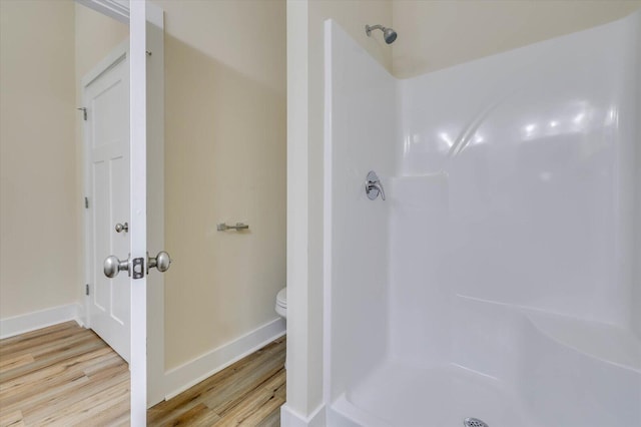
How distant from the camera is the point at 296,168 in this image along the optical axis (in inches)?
47.2

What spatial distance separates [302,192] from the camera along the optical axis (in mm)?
1182

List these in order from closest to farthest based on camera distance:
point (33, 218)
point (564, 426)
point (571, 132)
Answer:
point (564, 426), point (571, 132), point (33, 218)

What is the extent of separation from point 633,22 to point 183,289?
254 centimetres

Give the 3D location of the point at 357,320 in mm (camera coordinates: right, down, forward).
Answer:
(193, 562, 1458)

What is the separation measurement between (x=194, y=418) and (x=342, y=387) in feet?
2.40

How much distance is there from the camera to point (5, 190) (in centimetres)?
176

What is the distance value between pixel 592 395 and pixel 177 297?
1.92 m

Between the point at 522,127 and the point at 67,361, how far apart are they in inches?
96.6

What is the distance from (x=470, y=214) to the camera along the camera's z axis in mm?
1603

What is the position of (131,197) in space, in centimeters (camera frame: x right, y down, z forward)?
(-62, -5, 91)

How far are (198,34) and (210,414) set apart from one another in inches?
80.0

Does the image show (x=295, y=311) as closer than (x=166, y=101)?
Yes

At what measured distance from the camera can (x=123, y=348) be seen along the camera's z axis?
3.58 feet

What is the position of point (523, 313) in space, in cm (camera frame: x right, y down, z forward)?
(105, 51, 143)

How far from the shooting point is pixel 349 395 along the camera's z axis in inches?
52.3

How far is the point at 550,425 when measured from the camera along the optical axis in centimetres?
118

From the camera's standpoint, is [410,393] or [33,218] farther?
[33,218]

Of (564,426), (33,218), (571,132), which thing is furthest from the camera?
(33,218)

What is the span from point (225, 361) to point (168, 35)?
6.25 feet

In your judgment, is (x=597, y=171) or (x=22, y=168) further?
(x=22, y=168)

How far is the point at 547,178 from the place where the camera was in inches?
55.9

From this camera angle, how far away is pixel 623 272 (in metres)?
1.27
